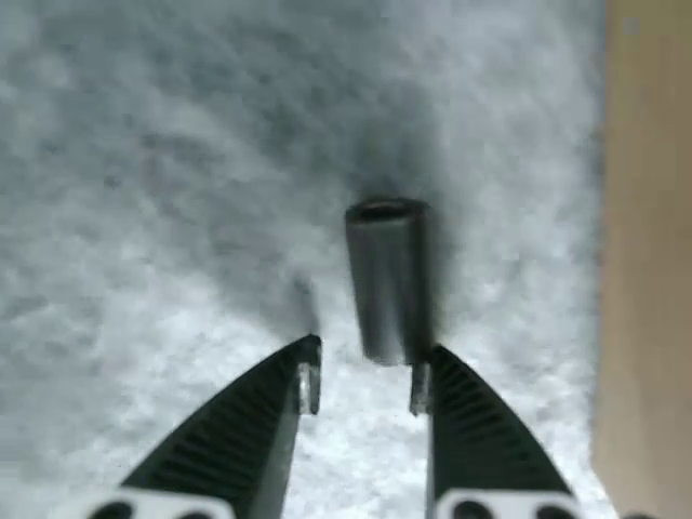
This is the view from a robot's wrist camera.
- What's the camera depth reading for the brown cardboard box? Use inches. Just the number.
= 4
- In this picture, how far from the camera is the dark grey metal sleeve? Use inches. Just the number.
= 4
